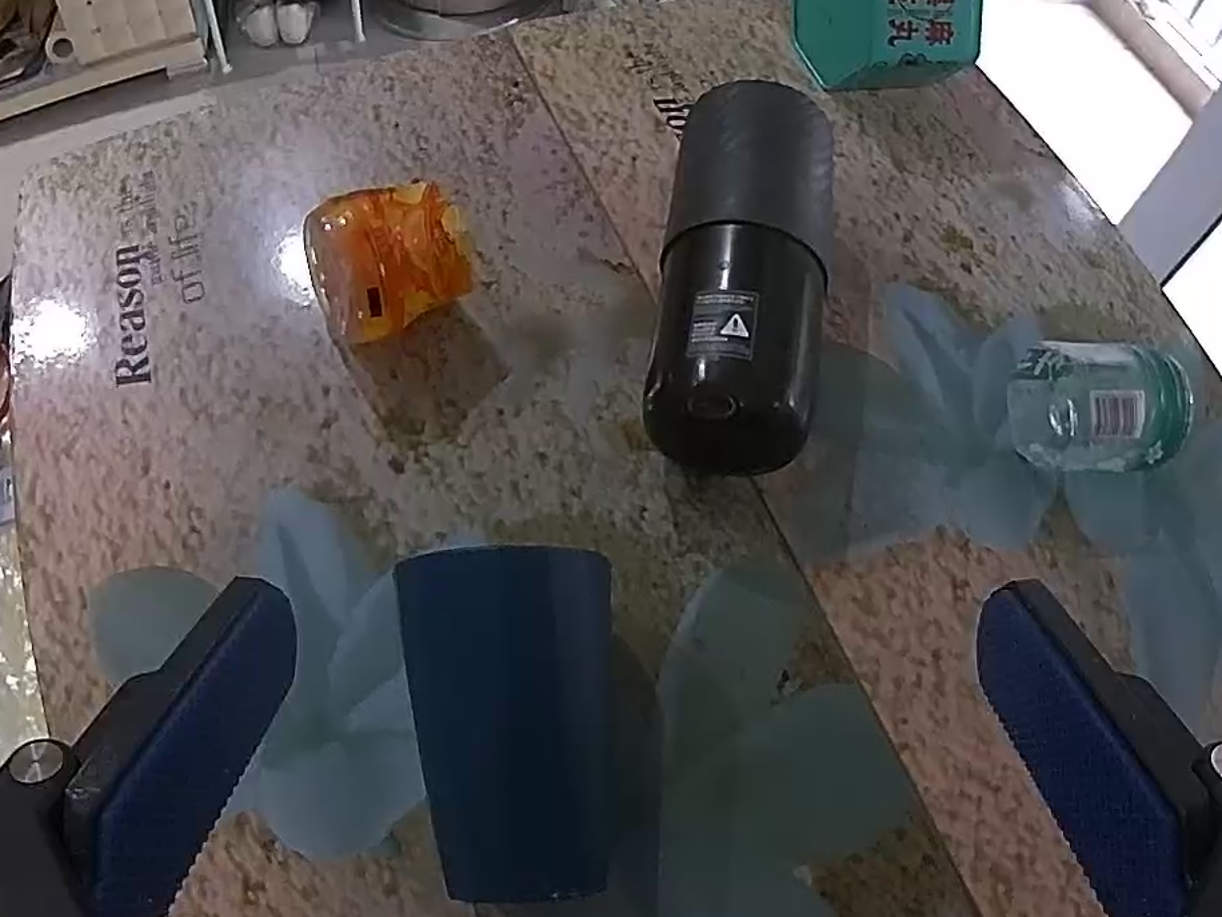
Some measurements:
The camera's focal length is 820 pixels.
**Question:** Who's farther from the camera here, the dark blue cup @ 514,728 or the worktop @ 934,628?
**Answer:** the worktop

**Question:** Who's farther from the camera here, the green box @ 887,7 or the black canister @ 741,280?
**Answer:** the green box

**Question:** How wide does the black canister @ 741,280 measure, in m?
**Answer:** 0.071 m

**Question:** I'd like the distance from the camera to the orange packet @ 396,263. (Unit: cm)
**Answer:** 32.0 cm

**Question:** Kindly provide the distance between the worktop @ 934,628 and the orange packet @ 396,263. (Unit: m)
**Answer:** 0.275 m

